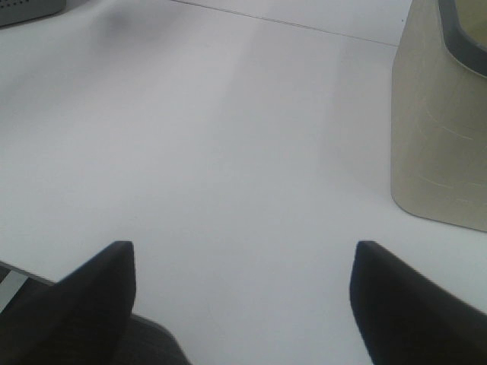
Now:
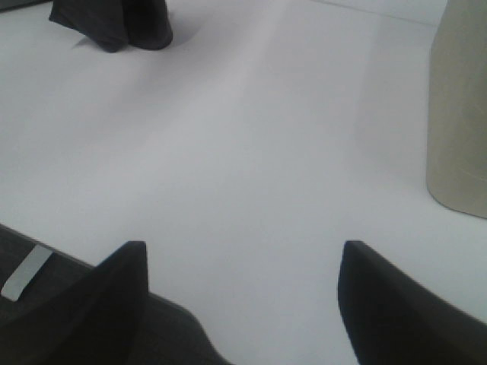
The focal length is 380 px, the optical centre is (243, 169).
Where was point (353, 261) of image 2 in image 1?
on the gripper
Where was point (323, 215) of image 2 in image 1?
[294, 224]
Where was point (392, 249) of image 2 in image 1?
hidden
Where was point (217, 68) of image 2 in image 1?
[189, 85]
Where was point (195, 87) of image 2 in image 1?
[168, 103]
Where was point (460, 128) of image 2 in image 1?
[417, 136]
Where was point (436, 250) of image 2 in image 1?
[401, 254]
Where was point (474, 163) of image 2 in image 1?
[431, 169]
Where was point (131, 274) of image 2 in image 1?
on the gripper
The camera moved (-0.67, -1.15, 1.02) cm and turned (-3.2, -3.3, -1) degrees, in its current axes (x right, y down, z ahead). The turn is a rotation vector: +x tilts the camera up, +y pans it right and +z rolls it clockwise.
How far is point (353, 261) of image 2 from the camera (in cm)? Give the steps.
Match in image 1: it moves with the camera, so can't triangulate
Estimated depth ≈ 10.7 cm
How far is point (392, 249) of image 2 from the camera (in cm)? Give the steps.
Match in image 1: hidden, so can't triangulate
Estimated depth ≈ 38.5 cm
